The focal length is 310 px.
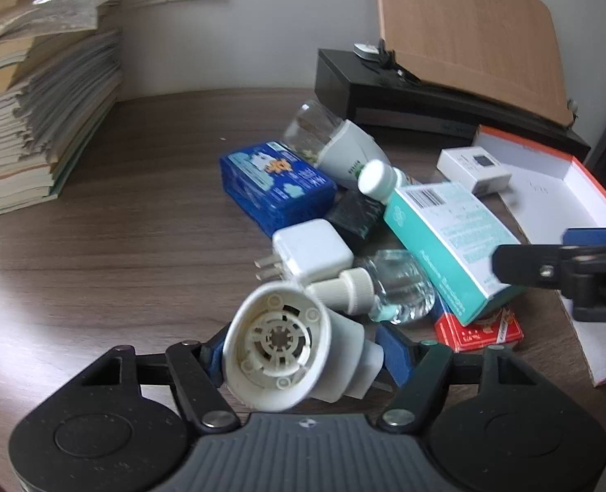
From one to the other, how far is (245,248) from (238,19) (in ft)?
1.296

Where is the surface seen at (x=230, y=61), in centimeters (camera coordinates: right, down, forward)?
(-12.0, -30.4, 42.9)

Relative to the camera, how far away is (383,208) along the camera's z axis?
0.233 metres

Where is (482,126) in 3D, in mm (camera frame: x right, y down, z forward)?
(232, -158, 329)

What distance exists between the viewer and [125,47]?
1.199 feet

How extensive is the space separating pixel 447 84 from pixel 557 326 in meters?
0.295

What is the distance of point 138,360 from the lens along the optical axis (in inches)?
3.42

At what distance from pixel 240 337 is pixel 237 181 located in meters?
0.146

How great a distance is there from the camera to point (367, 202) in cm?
23.2

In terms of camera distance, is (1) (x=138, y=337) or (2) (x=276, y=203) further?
(2) (x=276, y=203)

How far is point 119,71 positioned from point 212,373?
52.0cm

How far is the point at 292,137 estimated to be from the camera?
24.5 cm

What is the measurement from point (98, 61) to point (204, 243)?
0.348m

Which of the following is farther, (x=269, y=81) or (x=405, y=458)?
(x=269, y=81)

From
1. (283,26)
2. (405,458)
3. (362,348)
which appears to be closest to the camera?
(405,458)

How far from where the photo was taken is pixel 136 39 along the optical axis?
14.20 inches

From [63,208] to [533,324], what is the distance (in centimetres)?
43.9

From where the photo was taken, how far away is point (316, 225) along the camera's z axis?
7.89 inches

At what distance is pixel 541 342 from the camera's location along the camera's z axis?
0.577ft

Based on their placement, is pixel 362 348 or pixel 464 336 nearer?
pixel 362 348

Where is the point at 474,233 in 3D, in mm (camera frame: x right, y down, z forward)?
(110, -9, 176)

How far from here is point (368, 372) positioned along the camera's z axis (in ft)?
0.396

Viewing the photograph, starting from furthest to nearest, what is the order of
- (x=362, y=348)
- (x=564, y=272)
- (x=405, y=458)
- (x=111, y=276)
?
1. (x=111, y=276)
2. (x=362, y=348)
3. (x=564, y=272)
4. (x=405, y=458)
